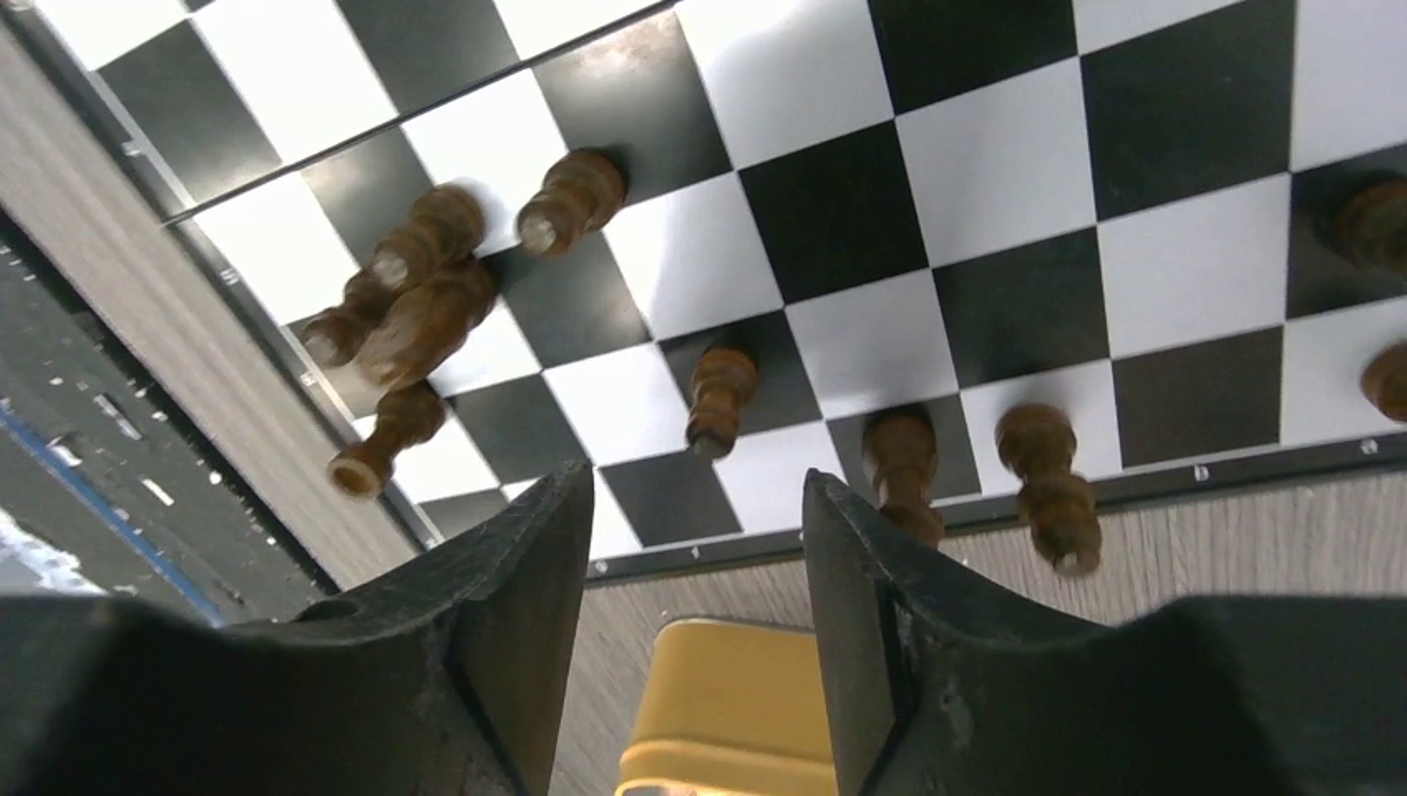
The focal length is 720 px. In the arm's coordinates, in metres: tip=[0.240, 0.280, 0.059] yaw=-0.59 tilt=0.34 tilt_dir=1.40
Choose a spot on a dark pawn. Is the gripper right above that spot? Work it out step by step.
Dark pawn: at (407, 407)
Going straight down, the gripper lands at: (697, 460)
Error right in the image ≈ -0.078 m
Error up in the image ≈ -0.005 m (measured parallel to the ground, though from here the point appears above the landing spot)
Image right, in the arm's axes = (cos(yaw), sin(yaw)) = (cos(-0.59), sin(-0.59)) = (0.831, -0.556)
Image up, in the arm's axes = (-sin(yaw), cos(yaw)) = (0.556, 0.831)
Move = error right × image right + error up × image up = -0.078 × (0.831, -0.556) + (-0.005) × (0.556, 0.831) = (-0.068, 0.039) m
New position = tip + move = (0.240, 0.280) + (-0.068, 0.039) = (0.172, 0.319) m
Distance to move = √((-0.068)² + 0.039²) = 0.078 m
Lined up (within 0.02 m)? 0.078 ≥ 0.02, so no
